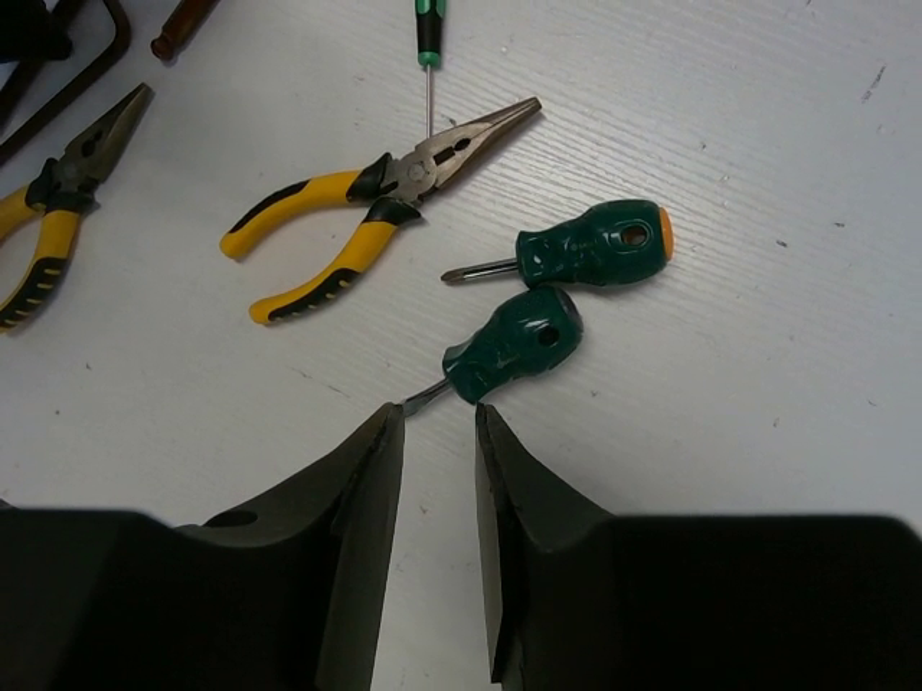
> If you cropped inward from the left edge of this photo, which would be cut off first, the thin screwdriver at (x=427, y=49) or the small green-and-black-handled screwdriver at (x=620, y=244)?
the thin screwdriver
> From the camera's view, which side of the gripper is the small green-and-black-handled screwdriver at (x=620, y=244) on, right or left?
right
